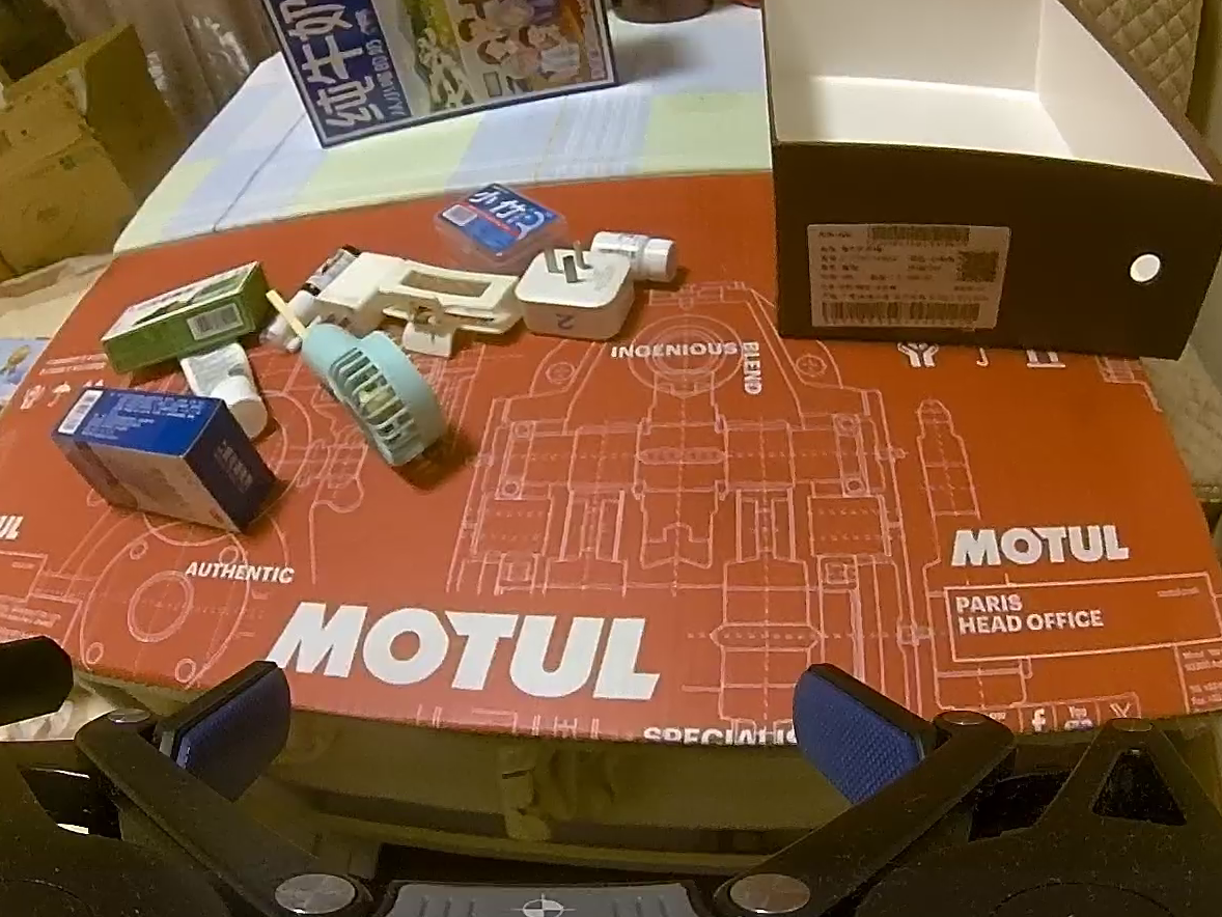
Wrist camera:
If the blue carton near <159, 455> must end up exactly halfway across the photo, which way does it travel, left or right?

Right.

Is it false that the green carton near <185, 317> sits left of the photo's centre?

No.

